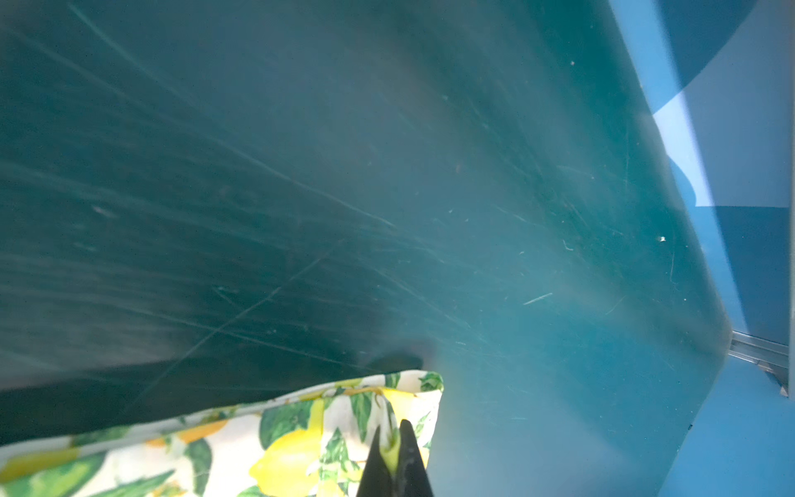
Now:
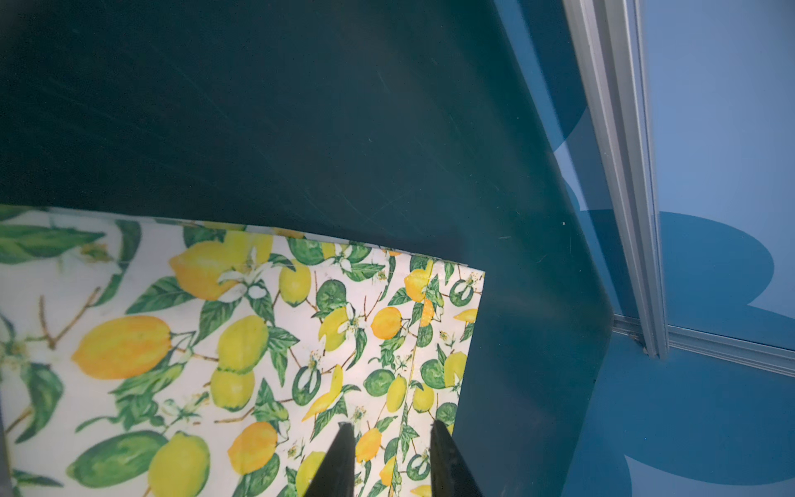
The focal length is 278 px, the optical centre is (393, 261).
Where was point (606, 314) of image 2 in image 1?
[721, 339]
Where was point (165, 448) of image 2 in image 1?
out of view
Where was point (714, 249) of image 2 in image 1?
out of view
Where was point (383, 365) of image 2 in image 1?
out of view
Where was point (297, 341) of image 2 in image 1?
out of view
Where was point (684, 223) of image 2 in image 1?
out of view
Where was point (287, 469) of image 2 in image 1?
out of view
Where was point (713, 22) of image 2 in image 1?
out of view
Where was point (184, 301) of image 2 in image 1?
out of view
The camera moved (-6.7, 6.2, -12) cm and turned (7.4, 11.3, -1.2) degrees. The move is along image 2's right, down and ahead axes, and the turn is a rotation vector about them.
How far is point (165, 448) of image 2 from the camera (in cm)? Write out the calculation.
Match in image 1: out of view, so can't triangulate
Depth ~ 10.8 cm
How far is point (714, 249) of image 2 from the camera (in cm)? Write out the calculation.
Match in image 1: out of view, so can't triangulate
Depth ~ 34.2 cm
